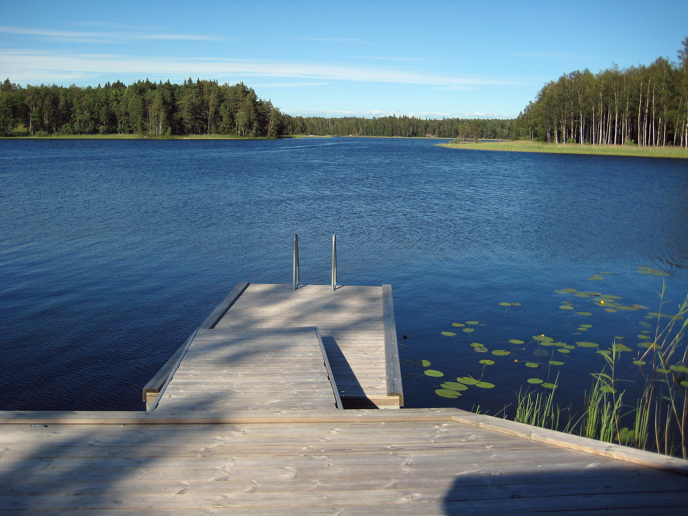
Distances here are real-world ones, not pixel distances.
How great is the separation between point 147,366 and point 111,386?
0.59m

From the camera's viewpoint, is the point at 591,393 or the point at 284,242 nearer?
the point at 591,393

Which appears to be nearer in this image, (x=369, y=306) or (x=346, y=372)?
(x=346, y=372)

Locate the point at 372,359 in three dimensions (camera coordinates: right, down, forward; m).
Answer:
(0.31, 1.10, 5.52)

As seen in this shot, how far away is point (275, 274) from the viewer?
10930 mm

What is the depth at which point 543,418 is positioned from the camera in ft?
16.6

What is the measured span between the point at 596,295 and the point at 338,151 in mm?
62283

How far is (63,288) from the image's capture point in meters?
9.94

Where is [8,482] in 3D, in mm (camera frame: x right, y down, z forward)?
(-1682, 1126, 2549)

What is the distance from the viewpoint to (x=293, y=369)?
455 centimetres

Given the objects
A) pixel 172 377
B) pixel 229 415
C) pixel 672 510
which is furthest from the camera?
pixel 172 377

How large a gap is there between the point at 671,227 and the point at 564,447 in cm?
1740

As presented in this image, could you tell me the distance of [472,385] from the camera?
630cm

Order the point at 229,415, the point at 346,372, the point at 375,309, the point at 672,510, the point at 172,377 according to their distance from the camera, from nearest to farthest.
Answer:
1. the point at 672,510
2. the point at 229,415
3. the point at 172,377
4. the point at 346,372
5. the point at 375,309

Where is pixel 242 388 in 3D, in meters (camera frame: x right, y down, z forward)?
(-0.82, 1.05, 4.12)

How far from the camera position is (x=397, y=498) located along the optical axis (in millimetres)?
2529

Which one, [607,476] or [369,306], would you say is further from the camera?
[369,306]

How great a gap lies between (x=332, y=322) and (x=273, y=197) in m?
17.4

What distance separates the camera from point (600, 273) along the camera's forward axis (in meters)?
11.5

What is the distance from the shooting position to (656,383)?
6230mm

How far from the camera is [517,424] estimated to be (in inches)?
127

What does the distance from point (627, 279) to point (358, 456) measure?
32.9 feet

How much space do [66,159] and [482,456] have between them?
1933 inches
